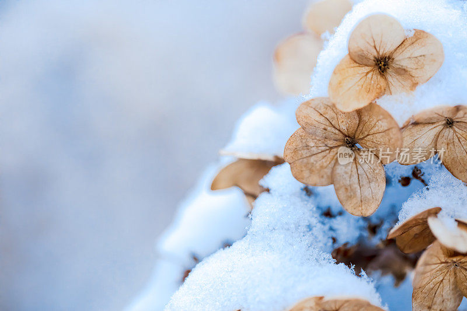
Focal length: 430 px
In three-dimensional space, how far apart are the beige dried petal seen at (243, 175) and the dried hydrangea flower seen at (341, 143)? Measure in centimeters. I get 3.3 centimeters.
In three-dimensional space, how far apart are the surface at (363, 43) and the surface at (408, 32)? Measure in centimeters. I get 1.4 centimeters.
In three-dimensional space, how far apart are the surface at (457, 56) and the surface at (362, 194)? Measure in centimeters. I get 4.4 centimeters.
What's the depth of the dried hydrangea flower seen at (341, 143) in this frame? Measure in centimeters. The depth is 11.3 centimeters.
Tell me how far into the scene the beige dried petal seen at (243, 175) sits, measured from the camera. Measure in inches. That's 5.2 inches.
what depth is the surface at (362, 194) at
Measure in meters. Maybe 0.107 meters.
